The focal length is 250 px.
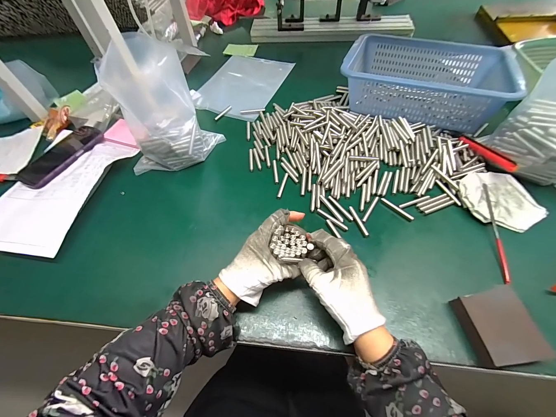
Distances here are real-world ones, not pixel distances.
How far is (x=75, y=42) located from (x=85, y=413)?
131.5 centimetres

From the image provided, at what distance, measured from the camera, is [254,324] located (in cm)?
32.9

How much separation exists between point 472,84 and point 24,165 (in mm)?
998

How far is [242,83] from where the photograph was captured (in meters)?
0.682

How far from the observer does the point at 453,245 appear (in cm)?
38.1

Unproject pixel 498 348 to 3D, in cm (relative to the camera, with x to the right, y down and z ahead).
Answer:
(24.5, 15.6, 27.9)

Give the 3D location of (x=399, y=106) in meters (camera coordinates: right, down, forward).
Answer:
(0.274, -0.231, 0.567)

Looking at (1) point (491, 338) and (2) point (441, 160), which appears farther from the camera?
(2) point (441, 160)

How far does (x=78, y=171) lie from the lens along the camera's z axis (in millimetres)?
495

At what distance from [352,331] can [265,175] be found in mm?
308

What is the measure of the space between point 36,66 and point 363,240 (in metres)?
1.144

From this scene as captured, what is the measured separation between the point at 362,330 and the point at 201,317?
0.175 meters

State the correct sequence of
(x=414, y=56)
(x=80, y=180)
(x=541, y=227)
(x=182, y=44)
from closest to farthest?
(x=541, y=227) → (x=80, y=180) → (x=414, y=56) → (x=182, y=44)

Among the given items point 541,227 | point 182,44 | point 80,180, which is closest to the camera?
point 541,227

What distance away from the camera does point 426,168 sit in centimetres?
44.7

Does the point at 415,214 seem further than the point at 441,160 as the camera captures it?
No

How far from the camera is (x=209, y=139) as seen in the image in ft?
1.767

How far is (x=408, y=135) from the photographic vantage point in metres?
0.490

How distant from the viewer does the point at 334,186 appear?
0.444 metres

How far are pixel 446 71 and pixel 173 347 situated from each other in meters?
0.768

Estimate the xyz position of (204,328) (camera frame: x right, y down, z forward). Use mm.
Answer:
(-82, 135, 282)

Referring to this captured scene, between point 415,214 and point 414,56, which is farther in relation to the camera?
point 414,56

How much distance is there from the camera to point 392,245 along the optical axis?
387 millimetres
